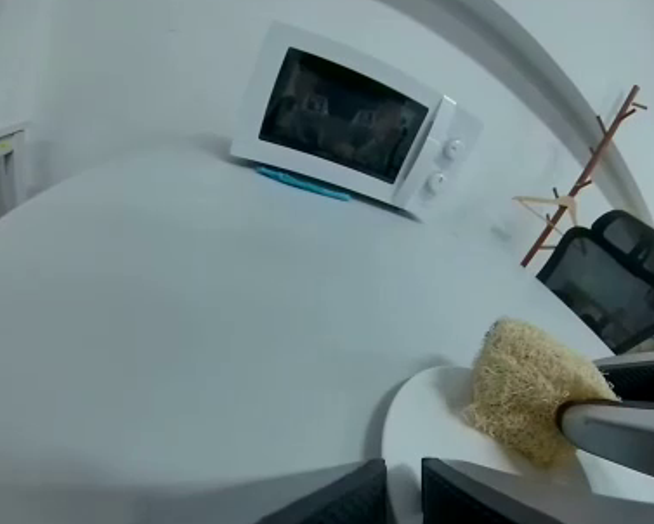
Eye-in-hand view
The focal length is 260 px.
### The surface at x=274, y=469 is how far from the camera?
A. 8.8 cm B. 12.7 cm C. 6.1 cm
A. 8.8 cm

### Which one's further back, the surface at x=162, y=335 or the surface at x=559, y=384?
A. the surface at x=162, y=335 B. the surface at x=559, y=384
A. the surface at x=162, y=335

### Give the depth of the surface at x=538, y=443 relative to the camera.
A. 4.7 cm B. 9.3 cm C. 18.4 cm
B. 9.3 cm

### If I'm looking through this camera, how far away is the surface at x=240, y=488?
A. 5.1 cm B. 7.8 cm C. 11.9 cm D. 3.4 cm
B. 7.8 cm

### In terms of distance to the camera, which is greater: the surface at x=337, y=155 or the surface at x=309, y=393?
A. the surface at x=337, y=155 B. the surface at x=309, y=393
A. the surface at x=337, y=155

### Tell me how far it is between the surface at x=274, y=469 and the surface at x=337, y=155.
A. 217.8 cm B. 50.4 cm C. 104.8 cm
B. 50.4 cm

